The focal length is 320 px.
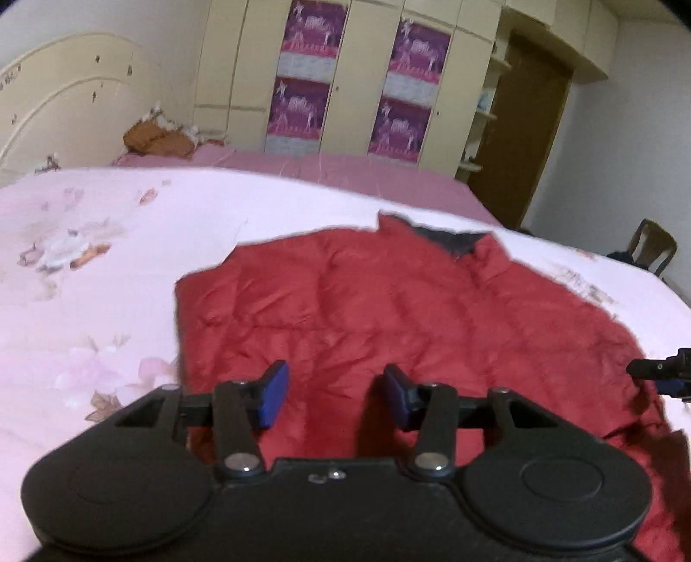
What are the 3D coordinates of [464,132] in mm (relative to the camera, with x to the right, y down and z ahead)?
(901, -1129, 1903)

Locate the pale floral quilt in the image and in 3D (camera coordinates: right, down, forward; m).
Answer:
[108, 260], at (-0.182, -0.029, 0.213)

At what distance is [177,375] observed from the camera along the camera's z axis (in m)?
0.15

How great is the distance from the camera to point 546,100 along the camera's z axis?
1.96 m

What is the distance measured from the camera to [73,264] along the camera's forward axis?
19.8 cm

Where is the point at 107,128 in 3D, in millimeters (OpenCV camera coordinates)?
(-870, -644, 884)

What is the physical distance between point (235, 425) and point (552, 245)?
2.042ft

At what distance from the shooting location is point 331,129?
1893 millimetres

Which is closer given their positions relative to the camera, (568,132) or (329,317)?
(329,317)

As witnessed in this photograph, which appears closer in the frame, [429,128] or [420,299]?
[420,299]

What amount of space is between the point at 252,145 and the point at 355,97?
73.6cm

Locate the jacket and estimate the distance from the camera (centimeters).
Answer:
(389, 311), 20.2 centimeters

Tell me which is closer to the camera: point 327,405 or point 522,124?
point 327,405

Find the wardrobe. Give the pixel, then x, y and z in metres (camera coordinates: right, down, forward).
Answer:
[346, 78], at (0.071, -1.347, 1.674)

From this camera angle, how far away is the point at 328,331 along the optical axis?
0.18m

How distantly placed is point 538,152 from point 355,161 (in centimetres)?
197.1

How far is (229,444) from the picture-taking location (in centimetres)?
6.5

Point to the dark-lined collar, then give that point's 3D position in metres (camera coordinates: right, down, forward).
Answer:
(449,238), at (0.133, -0.067, 0.355)

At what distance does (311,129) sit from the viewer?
1.89 metres

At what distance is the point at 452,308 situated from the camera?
0.22 meters

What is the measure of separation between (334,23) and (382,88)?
1.758ft
